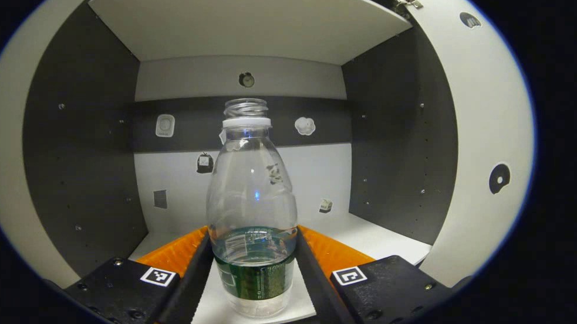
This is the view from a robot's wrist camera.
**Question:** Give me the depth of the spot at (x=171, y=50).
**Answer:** 9.9 inches

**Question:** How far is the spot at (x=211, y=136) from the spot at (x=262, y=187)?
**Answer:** 10.6 inches

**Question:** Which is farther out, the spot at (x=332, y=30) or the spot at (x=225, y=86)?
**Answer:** the spot at (x=225, y=86)

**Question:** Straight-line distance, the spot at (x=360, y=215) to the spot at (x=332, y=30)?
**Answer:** 18.6 inches

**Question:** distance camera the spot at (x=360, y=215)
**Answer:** 17.5 inches

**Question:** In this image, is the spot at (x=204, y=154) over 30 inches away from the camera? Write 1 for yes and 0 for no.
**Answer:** 0

